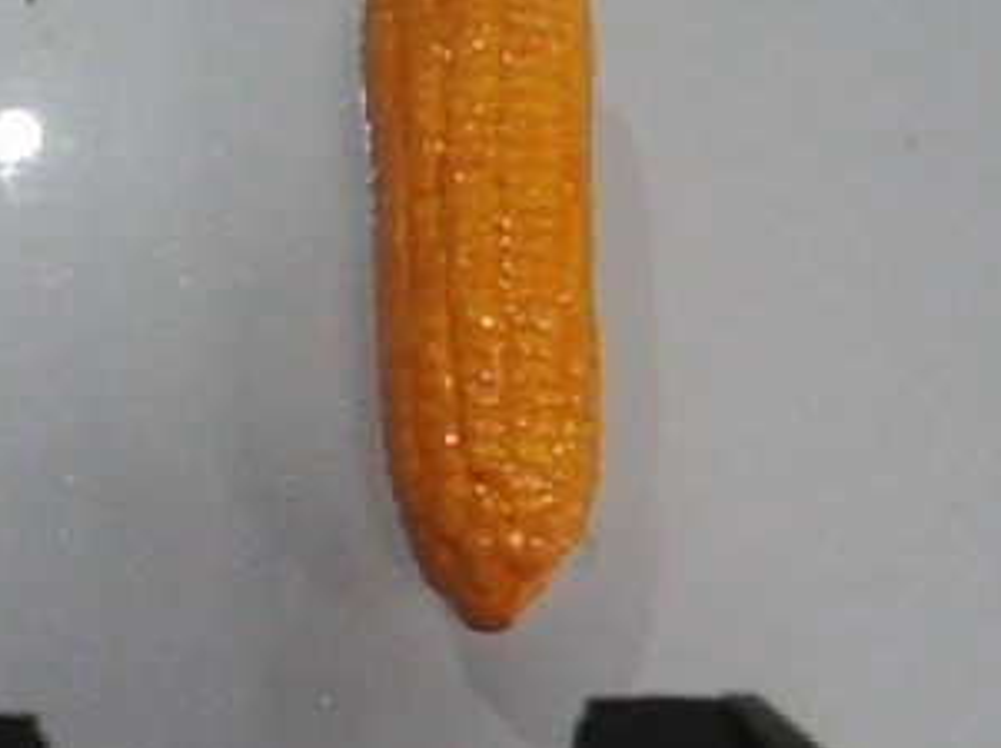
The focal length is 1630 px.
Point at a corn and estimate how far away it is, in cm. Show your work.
Position in the image: (480, 58)
Edge pixels: (379, 270), (589, 264)
Size in pixels = √((589 − 379)² + (270 − 264)²) = 210 px
Real size ≈ 3.6 cm
Distance = focal length × real size / size in pixels = 1630 × 3.6 / 210 = 27.9 cm
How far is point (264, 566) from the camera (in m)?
0.307
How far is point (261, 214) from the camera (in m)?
0.333
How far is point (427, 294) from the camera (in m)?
0.282
